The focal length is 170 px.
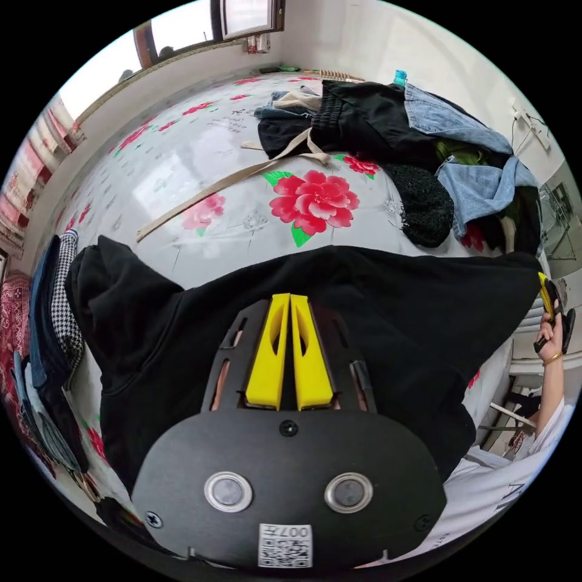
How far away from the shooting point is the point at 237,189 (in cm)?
33.7

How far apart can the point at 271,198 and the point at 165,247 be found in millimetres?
258

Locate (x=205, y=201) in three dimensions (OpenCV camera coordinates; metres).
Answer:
(-0.204, -0.220, 0.328)

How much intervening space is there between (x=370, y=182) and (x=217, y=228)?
0.40 m

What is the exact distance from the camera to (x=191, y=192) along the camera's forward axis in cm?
34.1

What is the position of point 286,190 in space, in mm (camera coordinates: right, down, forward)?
(-17, -240, 342)

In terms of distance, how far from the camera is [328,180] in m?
0.35

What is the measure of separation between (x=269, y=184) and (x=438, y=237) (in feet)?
1.35

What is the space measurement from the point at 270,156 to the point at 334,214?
263 millimetres

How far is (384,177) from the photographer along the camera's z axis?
37.2cm

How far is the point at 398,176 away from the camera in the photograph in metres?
0.34

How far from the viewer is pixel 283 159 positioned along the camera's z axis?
368 millimetres

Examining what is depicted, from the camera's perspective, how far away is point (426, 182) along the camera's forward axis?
0.998 feet

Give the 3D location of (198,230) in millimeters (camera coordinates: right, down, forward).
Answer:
(-201, -140, 311)

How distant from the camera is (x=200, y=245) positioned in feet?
0.99

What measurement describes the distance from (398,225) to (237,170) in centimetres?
42.7

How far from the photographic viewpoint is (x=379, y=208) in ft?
1.13

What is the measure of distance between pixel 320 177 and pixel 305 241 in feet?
0.64
